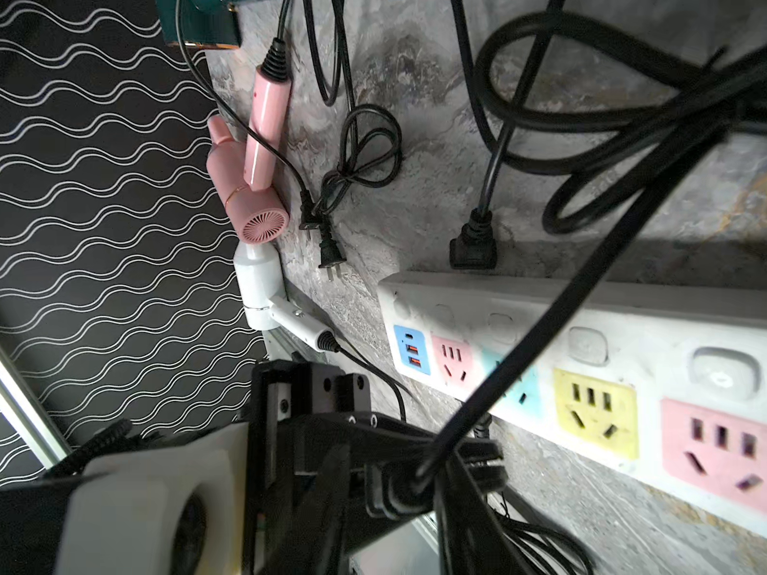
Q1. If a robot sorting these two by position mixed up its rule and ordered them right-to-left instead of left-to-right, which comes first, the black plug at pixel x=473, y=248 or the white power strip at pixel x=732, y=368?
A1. The white power strip.

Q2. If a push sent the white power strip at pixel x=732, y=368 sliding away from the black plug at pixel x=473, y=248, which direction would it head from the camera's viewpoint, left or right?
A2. Right.

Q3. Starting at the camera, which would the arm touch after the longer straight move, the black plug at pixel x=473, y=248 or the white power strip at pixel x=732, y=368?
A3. The black plug.

